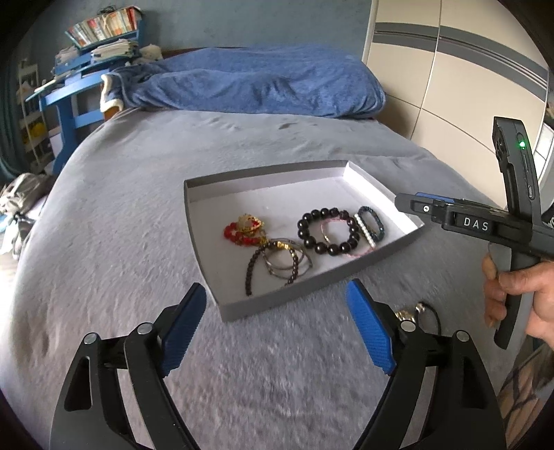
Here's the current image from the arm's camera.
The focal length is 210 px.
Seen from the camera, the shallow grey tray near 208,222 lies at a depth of 26.0cm.
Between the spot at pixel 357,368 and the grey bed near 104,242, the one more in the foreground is the spot at pixel 357,368.
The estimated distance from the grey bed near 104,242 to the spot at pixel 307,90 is 100.8cm.
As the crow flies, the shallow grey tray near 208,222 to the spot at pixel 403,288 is 25.5cm.
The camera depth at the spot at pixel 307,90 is 85.7cm.
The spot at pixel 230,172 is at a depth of 28.8cm.
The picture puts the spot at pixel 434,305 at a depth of 19.7cm.
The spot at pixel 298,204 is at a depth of 30.8cm.
